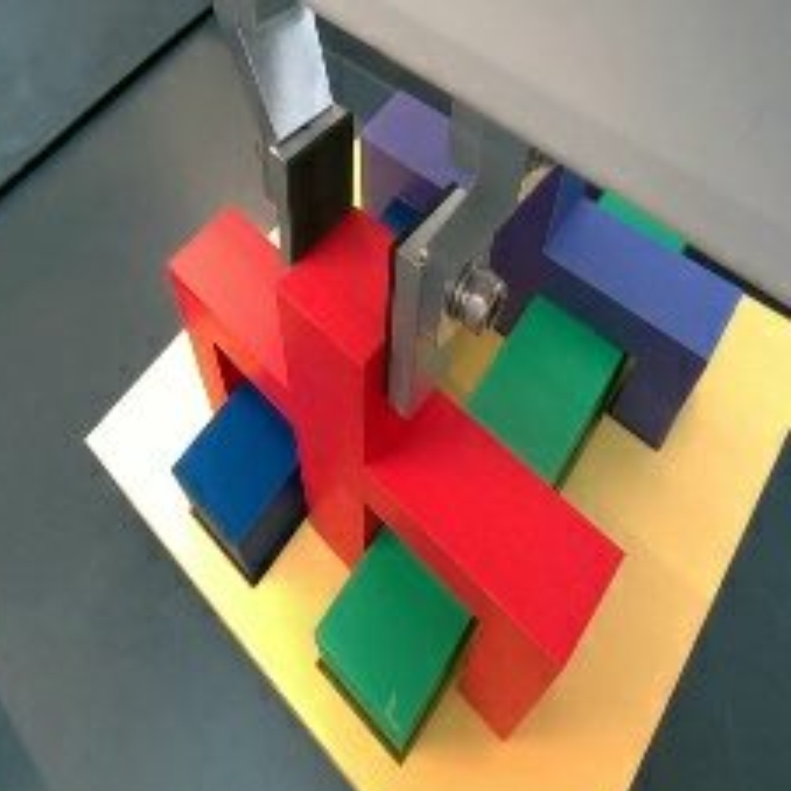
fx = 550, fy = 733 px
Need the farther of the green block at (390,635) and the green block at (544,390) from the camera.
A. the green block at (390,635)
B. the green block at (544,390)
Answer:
B
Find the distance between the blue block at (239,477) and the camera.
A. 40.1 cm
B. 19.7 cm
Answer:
B
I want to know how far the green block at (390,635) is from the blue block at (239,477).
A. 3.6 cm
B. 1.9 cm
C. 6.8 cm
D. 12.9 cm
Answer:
C
